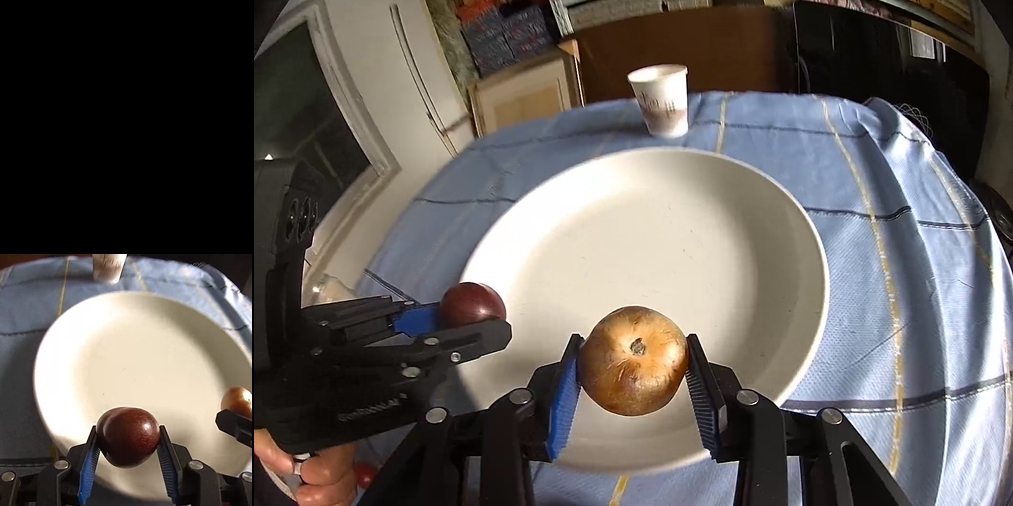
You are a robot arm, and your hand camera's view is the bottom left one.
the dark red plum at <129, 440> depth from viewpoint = 93 millimeters
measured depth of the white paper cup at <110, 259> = 267 millimeters
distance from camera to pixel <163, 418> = 176 millimeters
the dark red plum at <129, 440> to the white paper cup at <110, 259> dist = 302 millimeters
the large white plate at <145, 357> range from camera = 215 millimeters
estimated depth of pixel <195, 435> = 169 millimeters
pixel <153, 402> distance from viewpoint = 184 millimeters
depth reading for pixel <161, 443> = 99 millimeters
